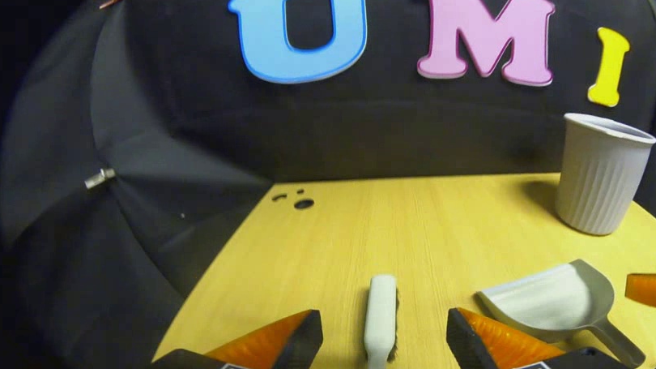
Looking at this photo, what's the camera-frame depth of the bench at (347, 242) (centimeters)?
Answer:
40.7
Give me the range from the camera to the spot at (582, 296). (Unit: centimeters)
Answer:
16.9
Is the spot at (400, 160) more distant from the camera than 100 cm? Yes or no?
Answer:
No
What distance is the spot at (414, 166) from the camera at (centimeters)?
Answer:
57.4
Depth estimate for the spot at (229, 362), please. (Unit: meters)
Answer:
0.070
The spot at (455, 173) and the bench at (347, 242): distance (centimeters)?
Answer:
34.7
